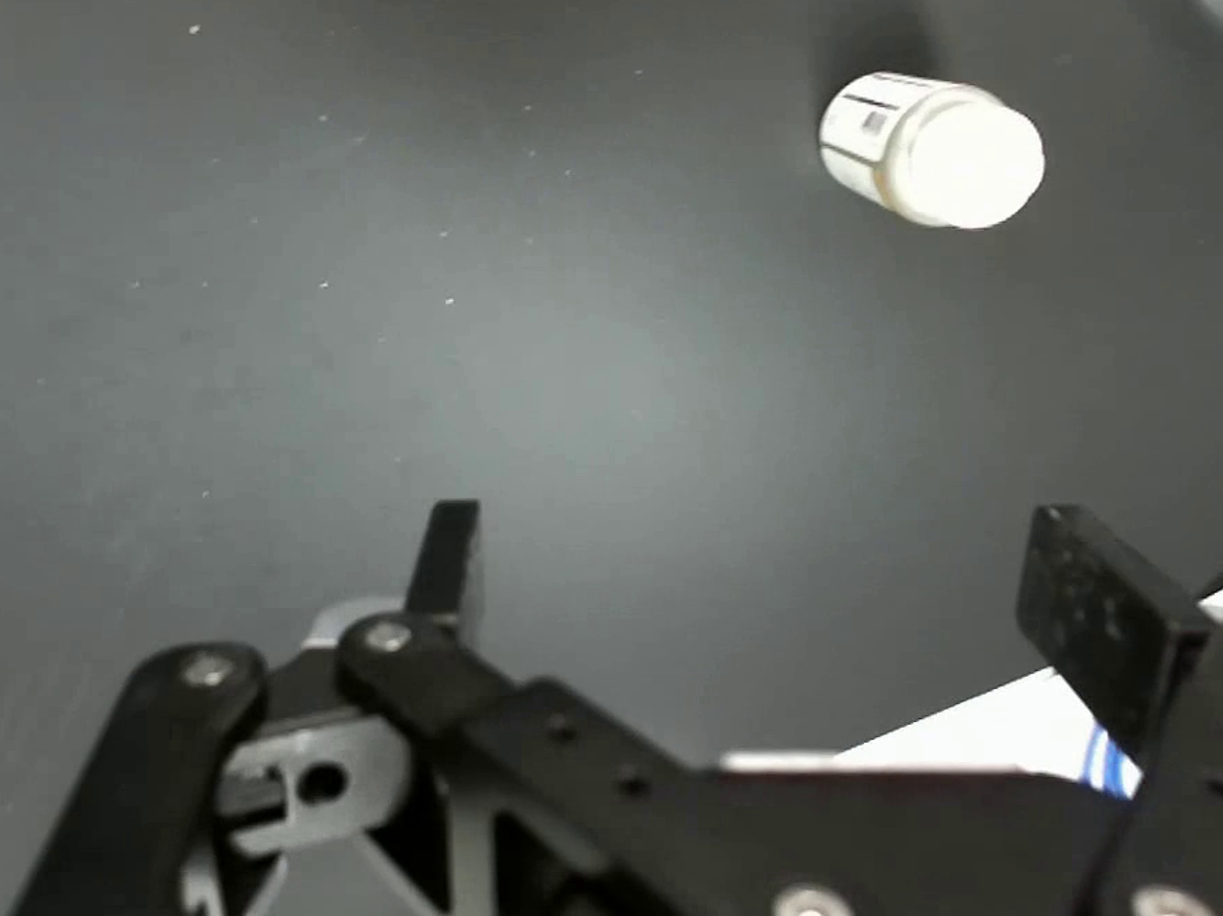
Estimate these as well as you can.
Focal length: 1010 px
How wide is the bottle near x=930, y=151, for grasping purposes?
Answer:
52 millimetres.
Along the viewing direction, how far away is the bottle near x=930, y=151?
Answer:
353 millimetres.
